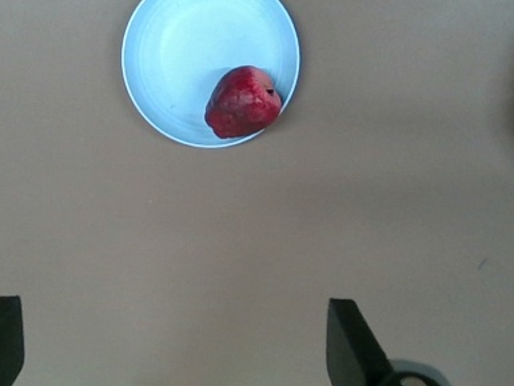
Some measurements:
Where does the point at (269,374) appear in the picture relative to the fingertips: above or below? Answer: below
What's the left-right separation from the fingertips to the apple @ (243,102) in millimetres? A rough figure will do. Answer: right by 48 mm
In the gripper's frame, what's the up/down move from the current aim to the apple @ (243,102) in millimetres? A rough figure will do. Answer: up by 62 mm
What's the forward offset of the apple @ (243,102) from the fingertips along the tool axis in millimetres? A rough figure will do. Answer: 383 mm
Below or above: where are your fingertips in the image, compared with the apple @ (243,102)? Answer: below
